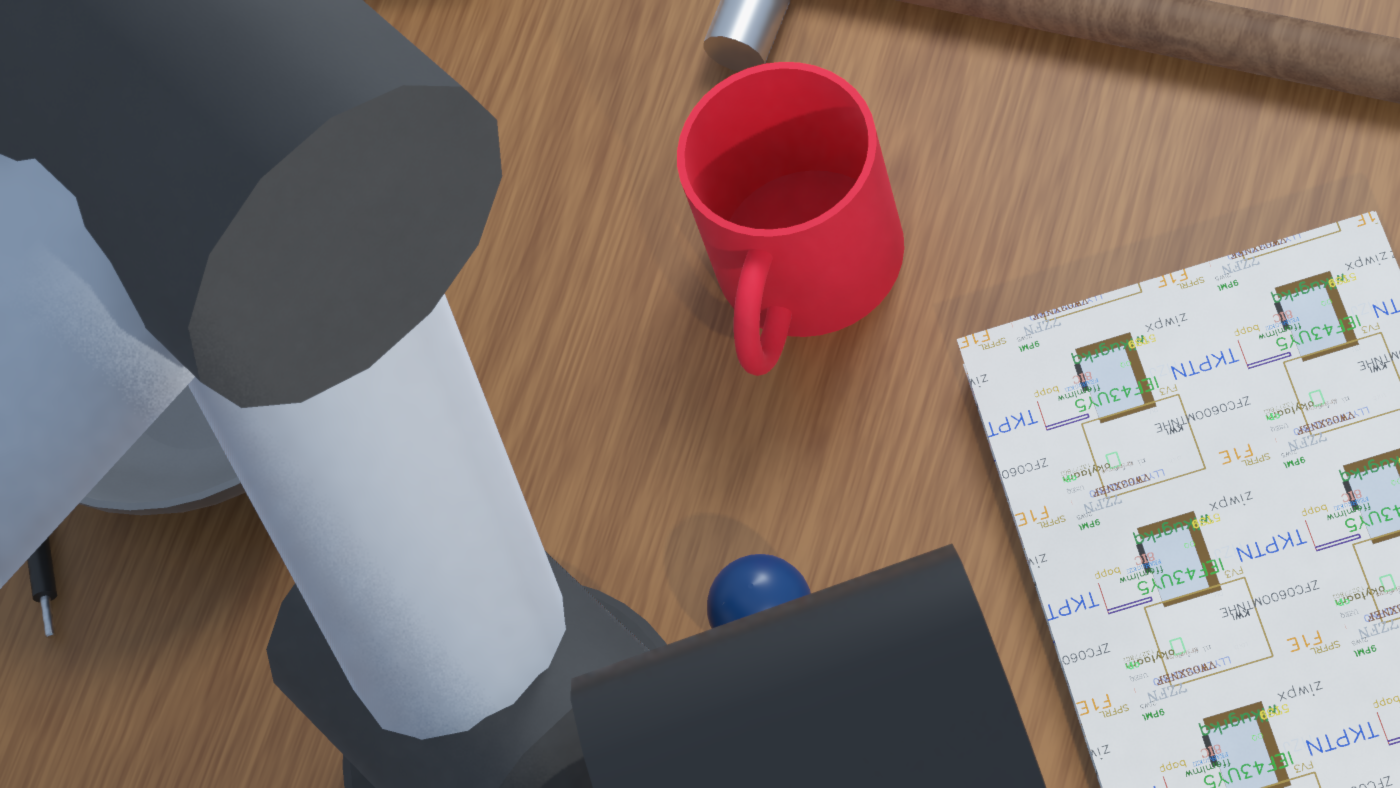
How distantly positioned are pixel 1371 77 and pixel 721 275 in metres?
0.265

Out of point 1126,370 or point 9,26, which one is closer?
point 9,26

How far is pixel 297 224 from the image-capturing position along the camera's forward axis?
2.691 feet

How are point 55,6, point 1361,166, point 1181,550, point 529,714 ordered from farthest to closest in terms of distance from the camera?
point 1361,166 → point 1181,550 → point 529,714 → point 55,6

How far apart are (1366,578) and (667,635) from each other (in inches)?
10.36

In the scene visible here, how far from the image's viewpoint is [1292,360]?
124.4 cm

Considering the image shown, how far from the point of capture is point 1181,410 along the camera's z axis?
1243mm

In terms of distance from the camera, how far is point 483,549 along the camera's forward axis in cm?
103.0

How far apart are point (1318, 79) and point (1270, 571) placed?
0.705 feet

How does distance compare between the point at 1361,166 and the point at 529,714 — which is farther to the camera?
the point at 1361,166

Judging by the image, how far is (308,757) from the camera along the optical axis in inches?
50.00

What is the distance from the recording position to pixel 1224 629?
1201 millimetres

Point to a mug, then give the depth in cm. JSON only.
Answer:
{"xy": [785, 177], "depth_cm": 134.2}

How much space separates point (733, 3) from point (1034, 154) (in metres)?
0.139

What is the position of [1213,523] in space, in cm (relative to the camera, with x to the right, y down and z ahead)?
(18.9, 4.8, 122.0)

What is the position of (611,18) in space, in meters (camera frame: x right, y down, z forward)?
(-0.037, -0.158, 1.398)

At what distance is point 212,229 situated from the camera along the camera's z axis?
803 millimetres

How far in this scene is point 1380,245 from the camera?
1259mm
